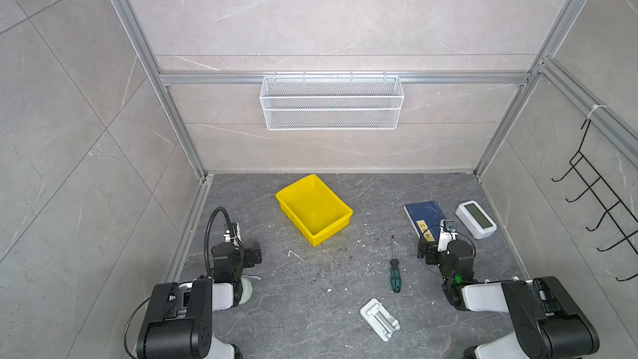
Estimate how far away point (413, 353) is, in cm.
79.6
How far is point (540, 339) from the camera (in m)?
0.44
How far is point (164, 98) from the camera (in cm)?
97.2
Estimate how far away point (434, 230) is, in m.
1.04
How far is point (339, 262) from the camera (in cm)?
97.1
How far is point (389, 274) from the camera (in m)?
0.94
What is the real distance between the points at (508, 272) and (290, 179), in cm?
85.2
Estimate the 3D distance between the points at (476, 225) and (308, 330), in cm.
66.2
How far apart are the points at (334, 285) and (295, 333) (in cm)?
17.9
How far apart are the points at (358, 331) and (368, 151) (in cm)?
68.3
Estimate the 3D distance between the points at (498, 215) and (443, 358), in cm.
62.9
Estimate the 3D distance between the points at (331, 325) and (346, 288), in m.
0.12
